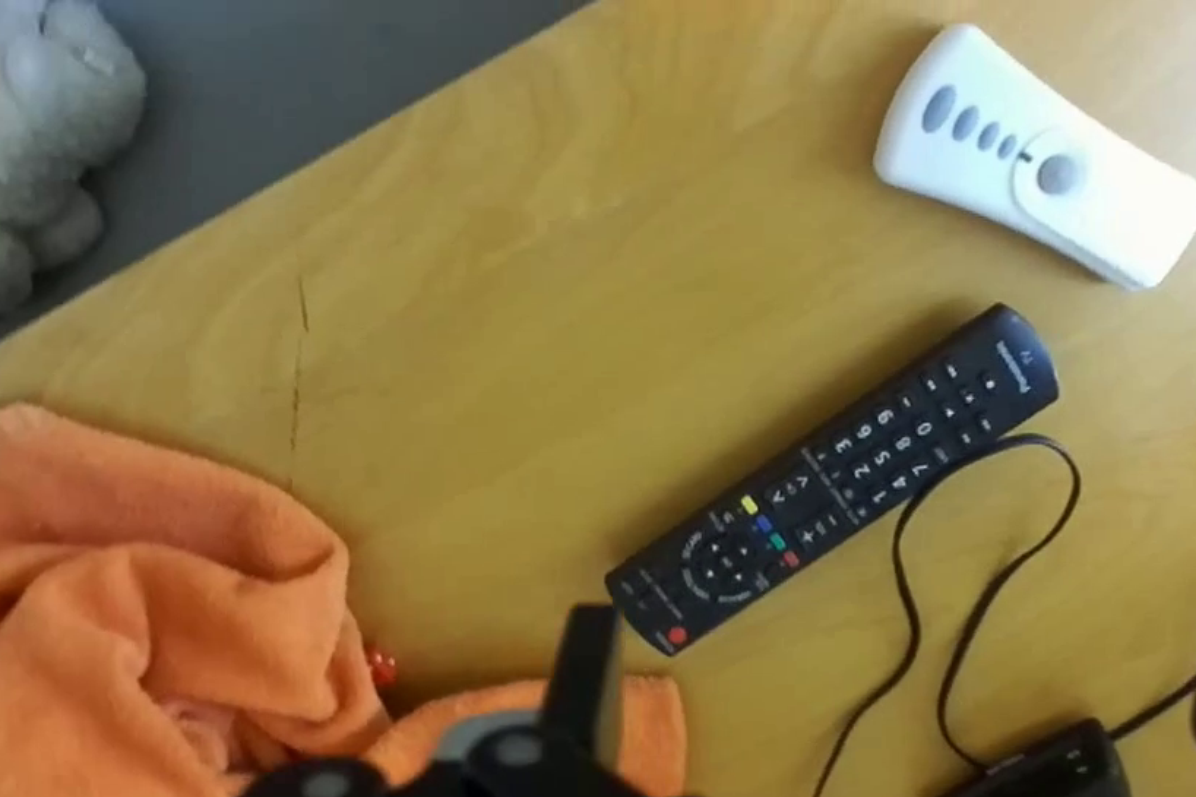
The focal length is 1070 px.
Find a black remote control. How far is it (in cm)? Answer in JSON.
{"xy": [834, 478], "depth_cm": 45.8}
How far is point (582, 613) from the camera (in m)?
0.152
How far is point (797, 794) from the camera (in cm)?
55.9
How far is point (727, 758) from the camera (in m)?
0.545
